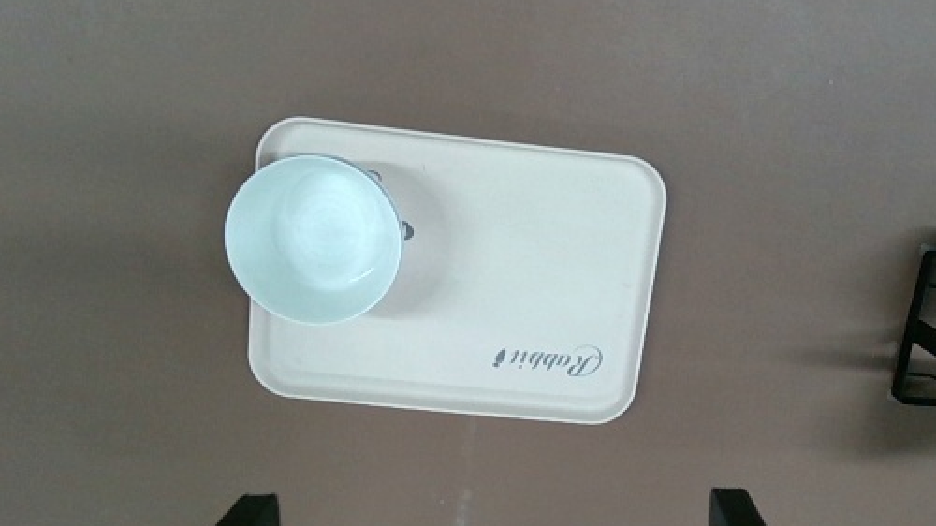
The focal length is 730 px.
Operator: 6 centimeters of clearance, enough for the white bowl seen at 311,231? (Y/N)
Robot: N
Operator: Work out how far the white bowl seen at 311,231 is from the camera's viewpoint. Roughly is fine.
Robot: 53 centimeters, roughly.
